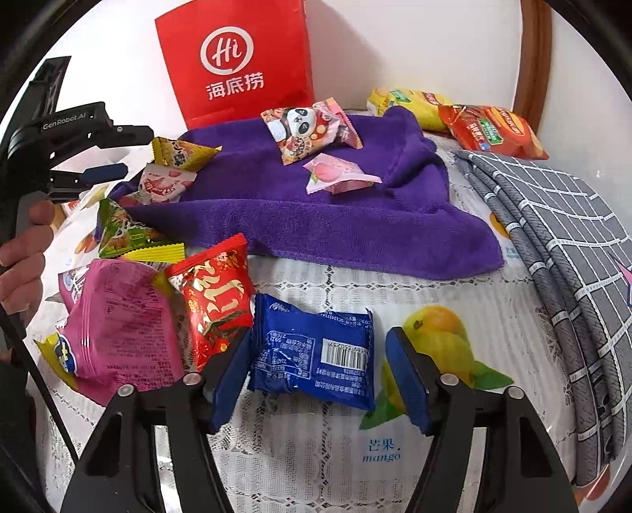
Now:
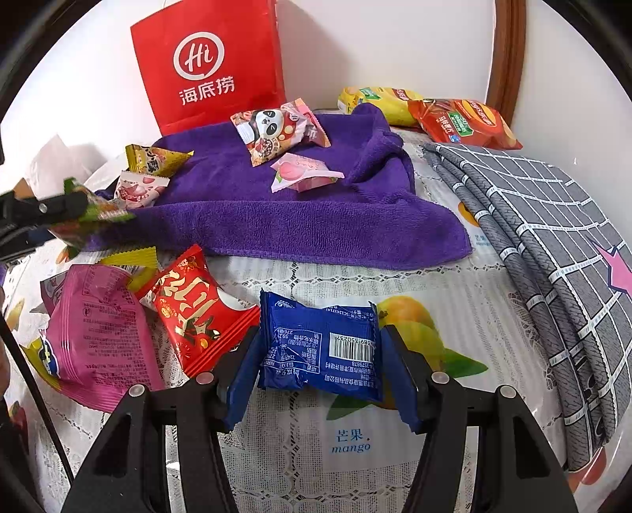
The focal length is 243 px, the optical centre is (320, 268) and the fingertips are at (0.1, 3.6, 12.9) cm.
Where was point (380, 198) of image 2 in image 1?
[418, 206]
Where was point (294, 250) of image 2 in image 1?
[330, 254]
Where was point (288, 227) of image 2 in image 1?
[325, 230]
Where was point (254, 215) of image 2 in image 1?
[292, 217]
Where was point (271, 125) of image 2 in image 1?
[303, 124]
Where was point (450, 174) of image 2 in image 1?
[481, 183]
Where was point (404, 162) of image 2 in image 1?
[441, 170]
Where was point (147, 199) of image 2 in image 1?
[174, 193]
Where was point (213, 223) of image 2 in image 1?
[247, 222]
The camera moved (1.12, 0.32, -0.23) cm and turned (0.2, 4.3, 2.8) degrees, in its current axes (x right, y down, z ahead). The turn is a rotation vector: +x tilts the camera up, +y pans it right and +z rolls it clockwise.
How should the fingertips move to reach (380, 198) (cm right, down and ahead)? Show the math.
Match in image 1: (418, 206)
Lens distortion: too large to triangulate
Estimated depth ≈ 15.9 cm
Right of the camera ≈ 4.1 cm
Down from the camera ≈ -4.8 cm
From the fingertips = (right, down, depth) - fingertips = (4.1, -4.8, 15.9) - (0.1, 3.6, 12.9) = (4.0, -8.4, 3.0) cm
Between the fingers? no
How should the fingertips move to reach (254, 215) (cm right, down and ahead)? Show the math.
Match in image 1: (292, 217)
Lens distortion: too large to triangulate
Estimated depth ≈ 13.7 cm
Right of the camera ≈ -3.9 cm
Down from the camera ≈ -3.1 cm
From the fingertips = (right, down, depth) - fingertips = (-3.9, -3.1, 13.7) - (0.1, 3.6, 12.9) = (-4.0, -6.7, 0.8) cm
Between the fingers? no
